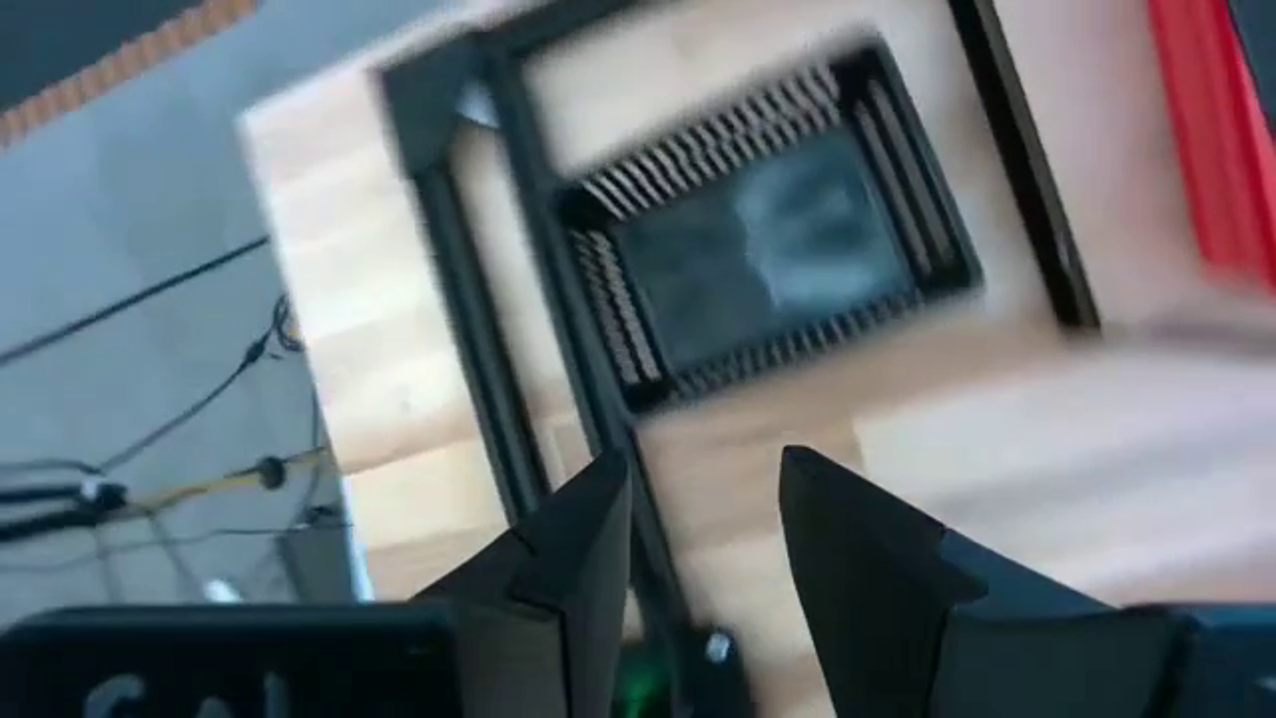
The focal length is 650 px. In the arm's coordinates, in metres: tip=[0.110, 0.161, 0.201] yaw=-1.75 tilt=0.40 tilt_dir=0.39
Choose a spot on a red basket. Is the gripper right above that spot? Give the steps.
Red basket: at (1217, 110)
Where the gripper would land: (764, 398)
Error right in the picture: about 0.154 m
Error up in the picture: about 0.104 m
Picture right, in the arm's axes = (cos(yaw), sin(yaw)) = (cos(-1.75), sin(-1.75)) = (-0.178, -0.984)
Picture up, in the arm's axes = (-sin(yaw), cos(yaw)) = (0.984, -0.178)
Move = error right * picture right + error up * picture up = 0.154 * (-0.178, -0.984) + 0.104 * (0.984, -0.178) = (0.075, -0.170) m
Target = tip + move = (0.110, 0.161) + (0.075, -0.170) = (0.185, -0.009) m
Length of the move = sqrt(0.075^2 + (-0.170)^2) = 0.186 m
Lined up (within 0.02 m)? 0.186 >= 0.02, so no
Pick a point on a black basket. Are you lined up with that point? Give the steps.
Black basket: at (768, 232)
Where the gripper would land: (764, 398)
Error right in the picture: about 0.002 m
Error up in the picture: about 0.083 m
Picture right, in the arm's axes = (cos(yaw), sin(yaw)) = (cos(-1.75), sin(-1.75)) = (-0.178, -0.984)
Picture up, in the arm's axes = (-sin(yaw), cos(yaw)) = (0.984, -0.178)
Move = error right * picture right + error up * picture up = 0.002 * (-0.178, -0.984) + 0.083 * (0.984, -0.178) = (0.081, -0.017) m
Target = tip + move = (0.110, 0.161) + (0.081, -0.017) = (0.191, 0.144) m
Length of the move = sqrt(0.081^2 + (-0.017)^2) = 0.083 m
Lined up (within 0.02 m)? 0.083 >= 0.02, so no
